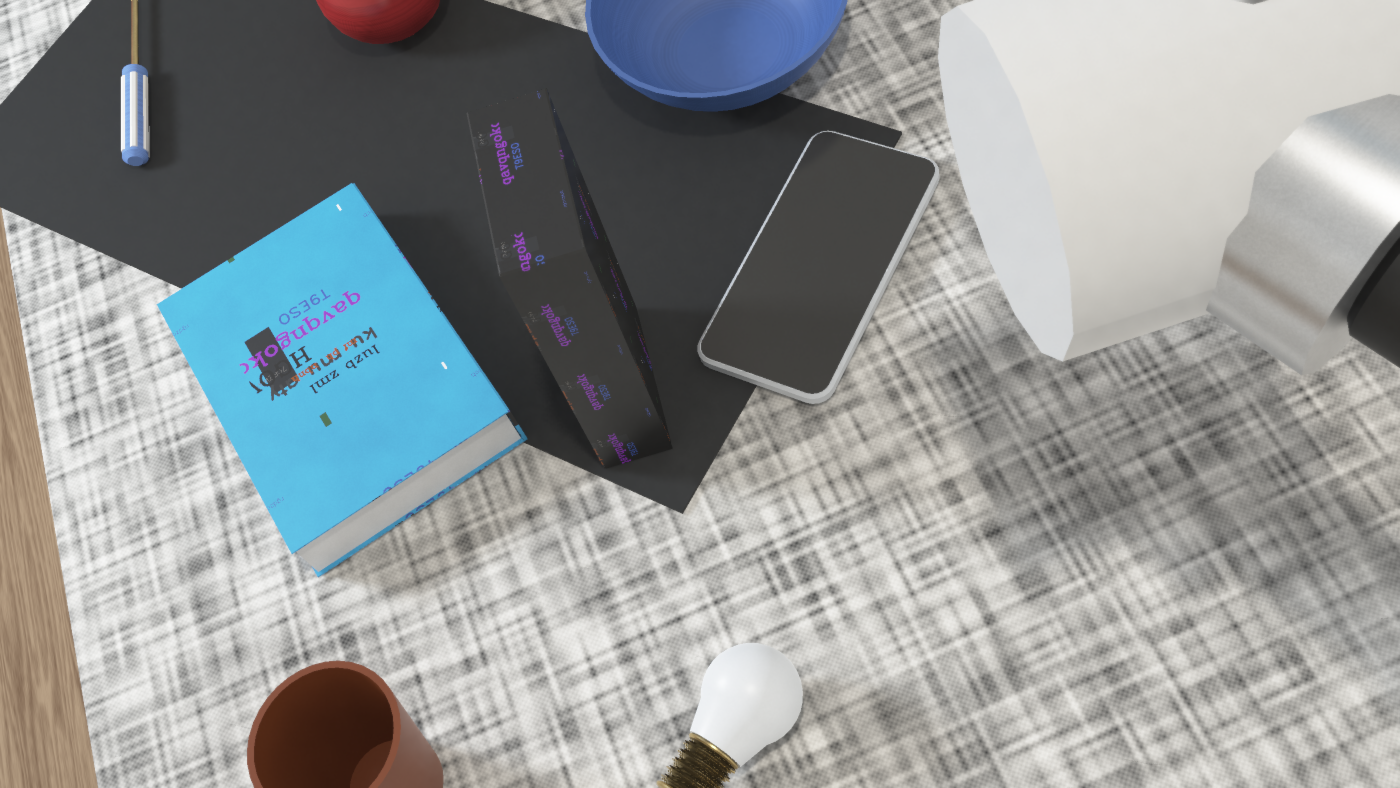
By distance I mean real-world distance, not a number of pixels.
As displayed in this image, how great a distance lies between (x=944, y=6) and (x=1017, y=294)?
0.401m

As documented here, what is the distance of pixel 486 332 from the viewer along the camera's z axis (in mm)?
757

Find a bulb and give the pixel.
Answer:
(737, 715)

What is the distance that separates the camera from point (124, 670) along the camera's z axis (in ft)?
2.307

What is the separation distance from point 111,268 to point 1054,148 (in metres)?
0.623

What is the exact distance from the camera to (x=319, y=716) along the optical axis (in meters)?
0.620

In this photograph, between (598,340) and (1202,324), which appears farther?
(1202,324)

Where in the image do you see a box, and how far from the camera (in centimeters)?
(566, 276), 56.5 centimeters

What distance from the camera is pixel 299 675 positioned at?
0.597 meters

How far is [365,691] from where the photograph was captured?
0.613 m

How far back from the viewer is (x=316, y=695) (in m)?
0.610

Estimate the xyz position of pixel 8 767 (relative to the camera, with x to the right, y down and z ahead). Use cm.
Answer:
(-69.7, 37.7, 145.3)

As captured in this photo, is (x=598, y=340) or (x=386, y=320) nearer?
(x=598, y=340)

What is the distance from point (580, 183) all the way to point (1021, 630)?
0.901 ft

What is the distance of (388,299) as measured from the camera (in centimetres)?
73.9

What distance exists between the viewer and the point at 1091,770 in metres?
0.601

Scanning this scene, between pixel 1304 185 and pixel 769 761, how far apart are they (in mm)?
354

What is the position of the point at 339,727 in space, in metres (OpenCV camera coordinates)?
(-0.158, 0.146, 0.633)

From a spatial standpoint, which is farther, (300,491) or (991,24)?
(300,491)
